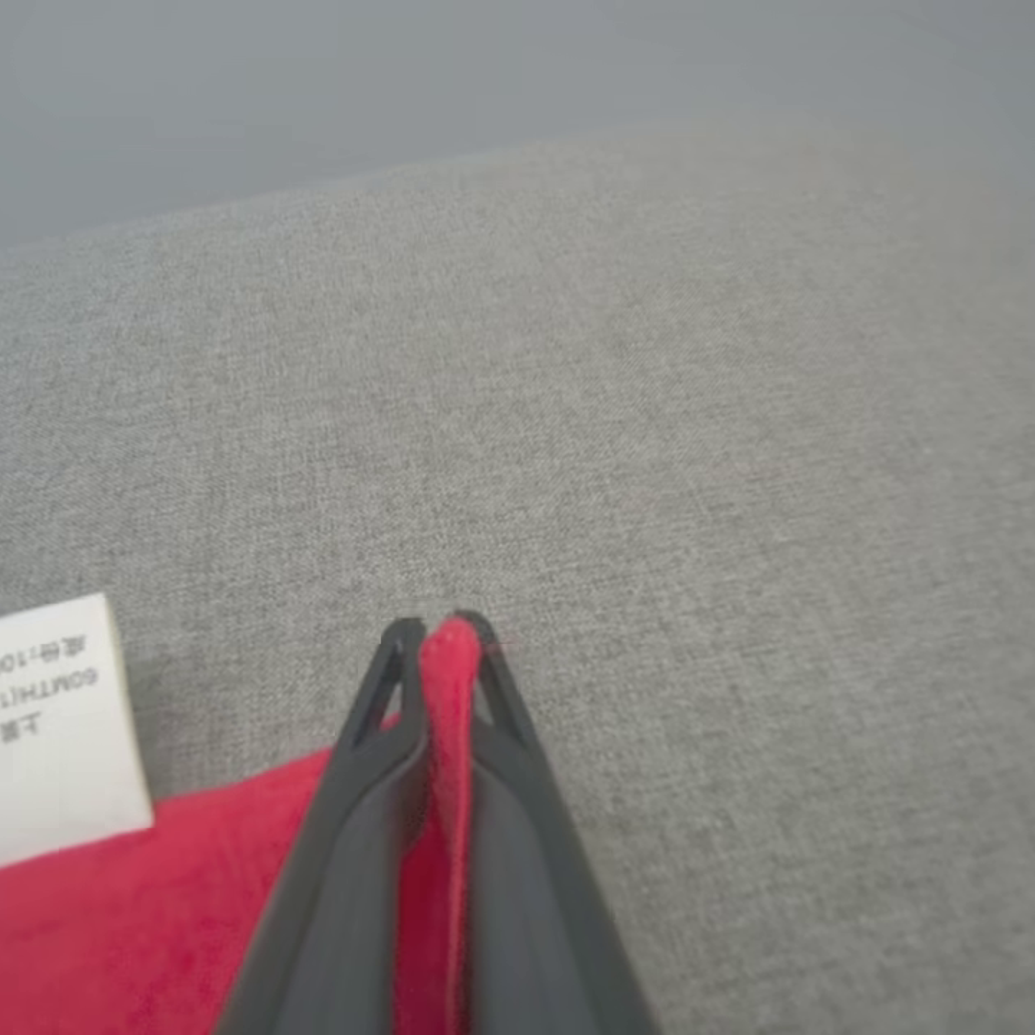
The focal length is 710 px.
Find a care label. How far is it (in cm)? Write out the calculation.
Location: (30, 732)
Edge pixels: (4, 616), (51, 851)
Size in the image = √((51 - 4)² + (851 - 616)²) = 240 px
Physical size ≈ 3.1 cm
Depth = focal length × physical size / size in the image = 710 × 3.1 / 240 = 9.2 cm
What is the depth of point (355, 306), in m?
0.17
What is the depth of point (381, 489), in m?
0.13
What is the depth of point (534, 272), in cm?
17.4
